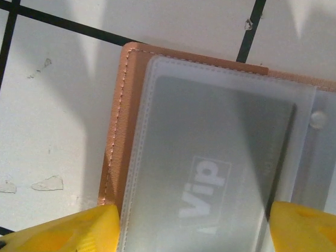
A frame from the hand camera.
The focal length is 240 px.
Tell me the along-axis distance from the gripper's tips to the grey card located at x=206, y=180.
That'd be 0.7 centimeters.
